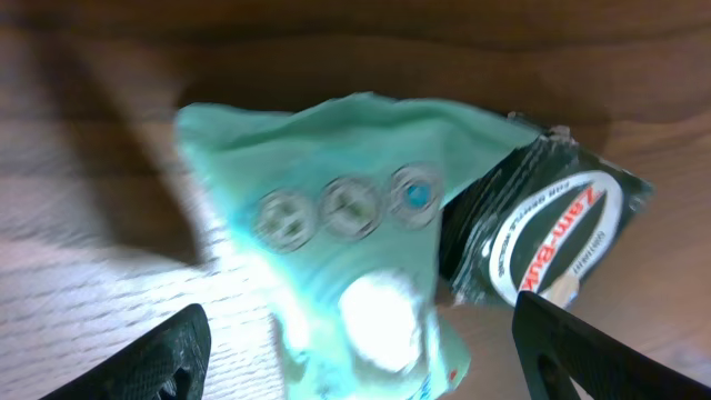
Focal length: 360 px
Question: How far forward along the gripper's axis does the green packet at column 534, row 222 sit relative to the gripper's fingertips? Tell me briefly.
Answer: Approximately 1.0 inches.

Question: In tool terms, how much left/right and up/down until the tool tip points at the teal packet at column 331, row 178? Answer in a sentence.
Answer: Slide 0.2 inches to the left and 1.6 inches up.

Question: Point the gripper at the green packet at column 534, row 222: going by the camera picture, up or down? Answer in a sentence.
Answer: It has to go up to point at the green packet at column 534, row 222.

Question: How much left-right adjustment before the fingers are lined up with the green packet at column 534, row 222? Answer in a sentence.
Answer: My estimate is 2.2 inches to the right.

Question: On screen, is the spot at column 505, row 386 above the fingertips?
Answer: No.

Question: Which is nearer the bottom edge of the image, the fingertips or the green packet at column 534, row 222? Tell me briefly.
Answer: The fingertips are nearer the bottom of the image than the green packet at column 534, row 222.

